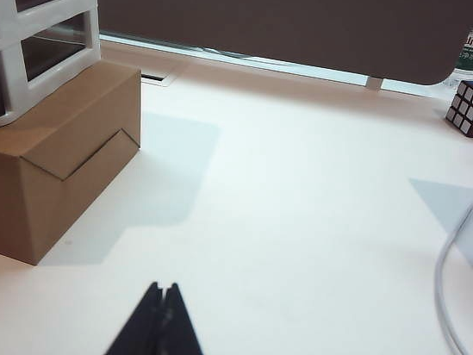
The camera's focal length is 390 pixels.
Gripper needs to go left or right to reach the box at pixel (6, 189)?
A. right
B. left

B. left

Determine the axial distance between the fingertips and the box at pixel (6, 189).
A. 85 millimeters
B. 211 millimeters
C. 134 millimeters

C. 134 millimeters

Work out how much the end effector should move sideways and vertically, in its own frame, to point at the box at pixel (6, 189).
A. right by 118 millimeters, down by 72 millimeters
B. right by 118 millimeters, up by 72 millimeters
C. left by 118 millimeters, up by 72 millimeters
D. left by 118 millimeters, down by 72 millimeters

D. left by 118 millimeters, down by 72 millimeters

